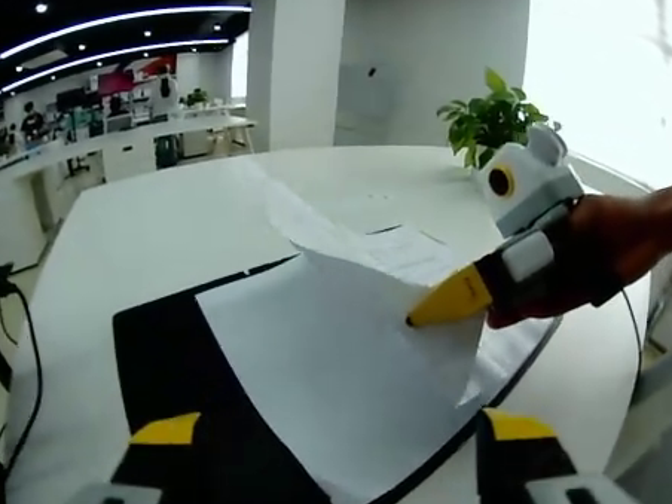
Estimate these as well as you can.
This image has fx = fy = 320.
**In terms of distance to the camera, which is greater: the spot at pixel x=299, y=170 or the spot at pixel x=161, y=199?**
The spot at pixel x=299, y=170

**What's the z-distance of the spot at pixel x=204, y=335 from the camera (inches)?**
11.5 inches

**I'd like the distance from the camera to the spot at pixel x=229, y=149. In inches, please.**
176.1 inches

